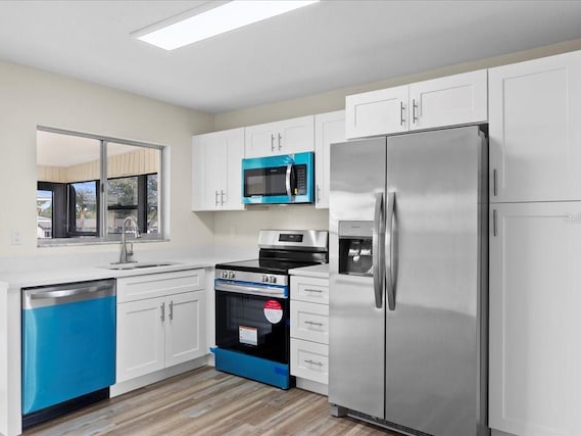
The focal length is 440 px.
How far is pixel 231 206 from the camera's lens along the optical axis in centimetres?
425

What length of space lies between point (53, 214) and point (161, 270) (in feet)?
3.29

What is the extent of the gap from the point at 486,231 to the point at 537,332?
59 cm

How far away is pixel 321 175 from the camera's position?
3.65 meters

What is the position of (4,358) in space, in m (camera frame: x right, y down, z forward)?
(-1.71, 0.84, 2.64)

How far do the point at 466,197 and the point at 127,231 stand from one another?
2.95 m

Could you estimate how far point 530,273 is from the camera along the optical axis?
2.40m

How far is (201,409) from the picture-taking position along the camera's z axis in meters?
3.05

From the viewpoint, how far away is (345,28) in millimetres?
2652

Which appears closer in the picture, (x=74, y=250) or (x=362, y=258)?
(x=362, y=258)

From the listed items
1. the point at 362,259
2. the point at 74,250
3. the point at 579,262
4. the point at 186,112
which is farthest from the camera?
the point at 186,112

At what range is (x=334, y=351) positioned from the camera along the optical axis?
9.59ft

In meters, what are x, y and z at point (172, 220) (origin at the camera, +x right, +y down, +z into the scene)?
(-1.17, 0.02, 4.37)

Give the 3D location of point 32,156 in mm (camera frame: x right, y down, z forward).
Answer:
(-1938, -460, 3305)

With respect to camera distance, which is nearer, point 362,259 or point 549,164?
point 549,164

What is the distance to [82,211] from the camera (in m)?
3.78

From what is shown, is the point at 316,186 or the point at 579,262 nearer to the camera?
the point at 579,262

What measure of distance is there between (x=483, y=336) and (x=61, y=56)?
328 centimetres

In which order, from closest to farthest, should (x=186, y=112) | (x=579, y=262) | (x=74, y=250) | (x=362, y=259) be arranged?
(x=579, y=262) → (x=362, y=259) → (x=74, y=250) → (x=186, y=112)

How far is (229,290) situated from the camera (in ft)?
12.2

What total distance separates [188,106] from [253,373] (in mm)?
2642

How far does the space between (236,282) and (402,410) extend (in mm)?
1651

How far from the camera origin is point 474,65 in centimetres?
324
